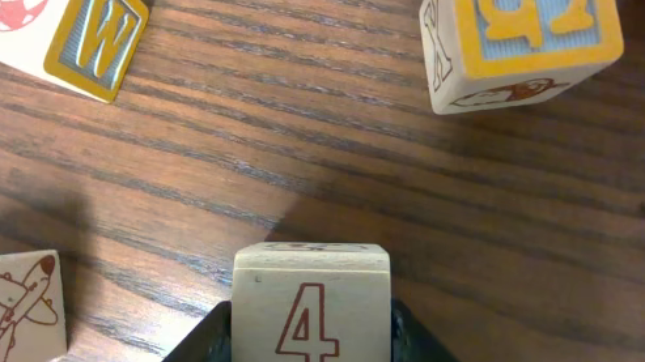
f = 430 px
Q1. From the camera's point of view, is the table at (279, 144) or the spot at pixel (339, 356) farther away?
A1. table at (279, 144)

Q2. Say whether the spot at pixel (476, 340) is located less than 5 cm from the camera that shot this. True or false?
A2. false

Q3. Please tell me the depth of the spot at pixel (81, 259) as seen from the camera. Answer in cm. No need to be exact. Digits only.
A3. 11

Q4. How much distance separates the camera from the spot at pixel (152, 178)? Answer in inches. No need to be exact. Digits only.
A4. 5

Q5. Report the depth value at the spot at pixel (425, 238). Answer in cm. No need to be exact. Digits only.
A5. 11

